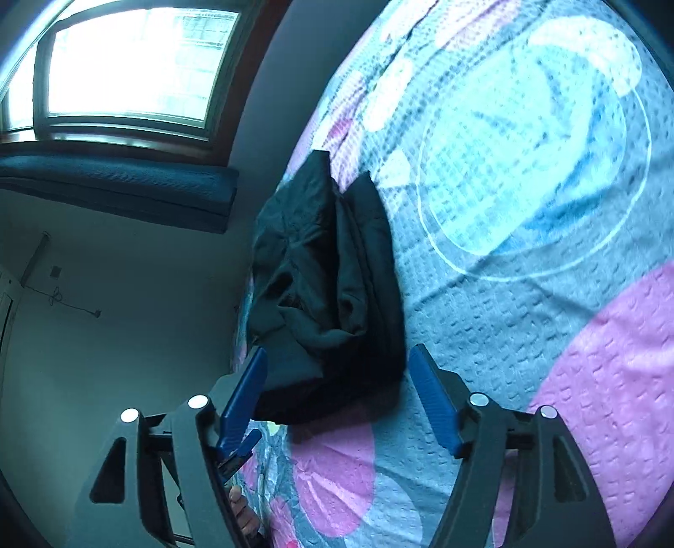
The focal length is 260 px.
[request] the depth at the point at (530, 146)? (in centimeters) Number only.
[reply] 9.8
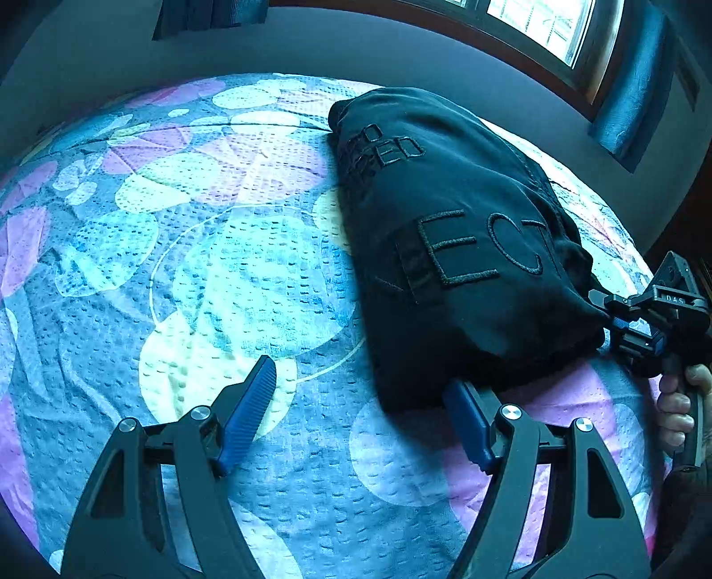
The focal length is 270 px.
[request] the depth at the point at (196, 365)? (in centimeters) Number only.
[reply] 11.3
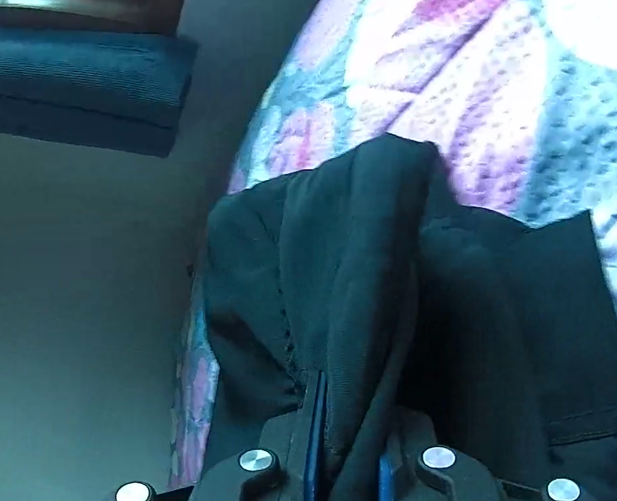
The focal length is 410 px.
[request] the depth at the point at (514, 154)? (in centimeters) Number only.
[reply] 15.6
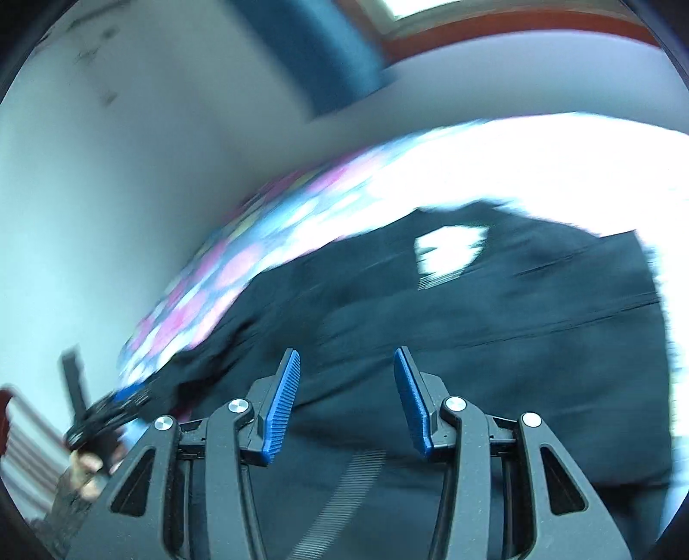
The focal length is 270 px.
[request] the depth at the point at (357, 465)? (in centimeters) Number only.
[reply] 16.5
